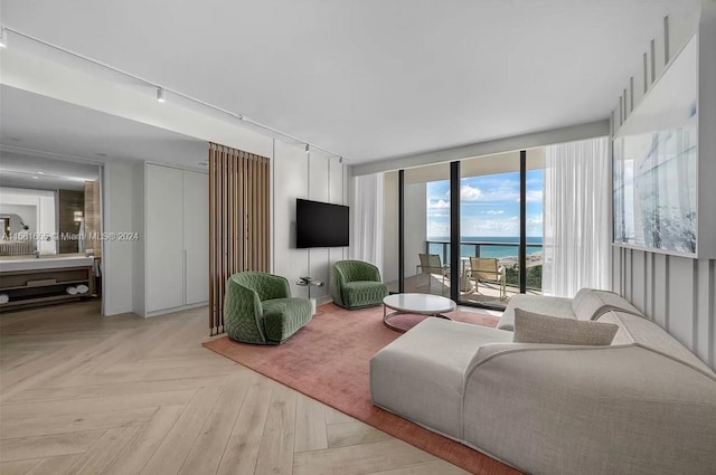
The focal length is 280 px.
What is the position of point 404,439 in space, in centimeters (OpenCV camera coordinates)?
(28, 120, 164)

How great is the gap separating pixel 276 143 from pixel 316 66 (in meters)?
2.14

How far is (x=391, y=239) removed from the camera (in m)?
5.88

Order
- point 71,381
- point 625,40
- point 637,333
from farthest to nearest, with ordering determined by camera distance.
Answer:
1. point 71,381
2. point 625,40
3. point 637,333

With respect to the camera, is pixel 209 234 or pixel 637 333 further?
pixel 209 234

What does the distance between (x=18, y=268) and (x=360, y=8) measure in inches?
241

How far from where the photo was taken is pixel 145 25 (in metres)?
1.78

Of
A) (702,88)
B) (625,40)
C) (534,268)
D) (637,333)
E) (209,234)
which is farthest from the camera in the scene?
(534,268)

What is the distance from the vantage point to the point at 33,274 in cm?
446

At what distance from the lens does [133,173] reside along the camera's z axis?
4371mm

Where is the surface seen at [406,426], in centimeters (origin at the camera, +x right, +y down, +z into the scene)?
(31, 120, 175)

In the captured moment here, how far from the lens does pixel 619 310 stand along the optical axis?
2.05 metres

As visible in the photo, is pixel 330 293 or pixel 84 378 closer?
pixel 84 378

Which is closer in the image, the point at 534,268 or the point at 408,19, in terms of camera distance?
the point at 408,19

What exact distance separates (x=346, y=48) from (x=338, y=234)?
3476mm

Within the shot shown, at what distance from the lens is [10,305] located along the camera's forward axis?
4.20 meters

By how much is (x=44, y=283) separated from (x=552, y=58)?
735cm

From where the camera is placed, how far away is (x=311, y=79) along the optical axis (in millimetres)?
2451

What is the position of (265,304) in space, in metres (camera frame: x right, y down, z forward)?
(-1.08, 0.79, 3.24)

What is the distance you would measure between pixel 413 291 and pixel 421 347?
149 inches

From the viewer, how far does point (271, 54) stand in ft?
6.84

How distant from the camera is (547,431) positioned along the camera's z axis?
1307 millimetres

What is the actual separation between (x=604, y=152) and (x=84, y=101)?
551 centimetres
